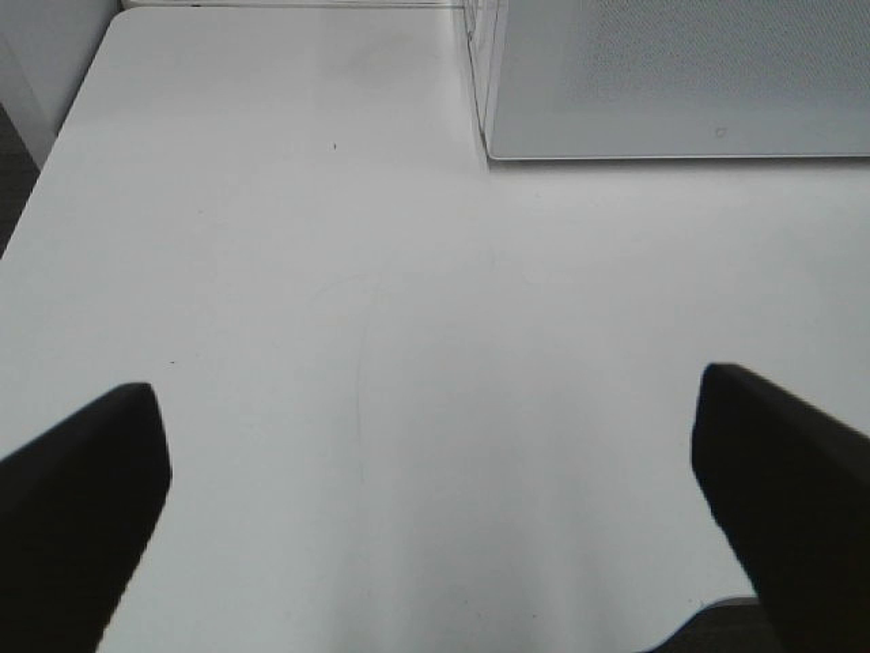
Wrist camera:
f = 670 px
> How do I reposition the tool tip sideways and up or down so it's aimed at the microwave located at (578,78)? No need to be exact.
Right by 0.11 metres / up by 0.05 metres
> Distance from the jaw tips to the microwave along the approach axis? No need to be exact.
0.40 metres
